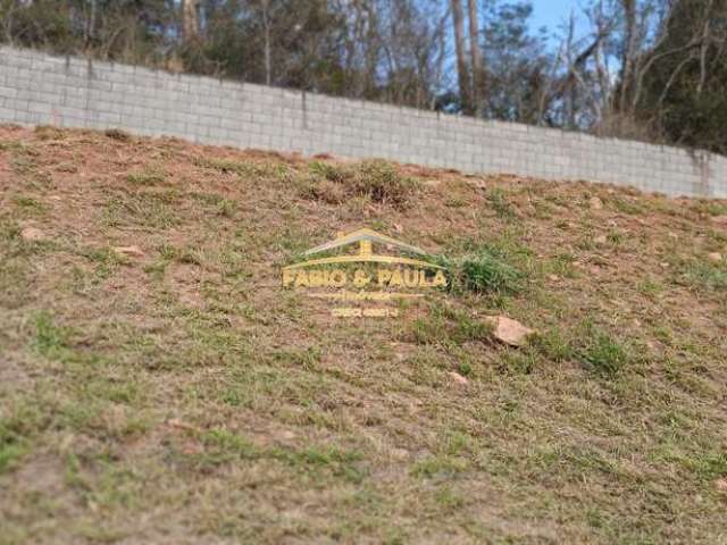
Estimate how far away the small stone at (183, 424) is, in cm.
310.5
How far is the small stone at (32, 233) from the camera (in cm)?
450.0
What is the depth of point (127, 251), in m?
4.590
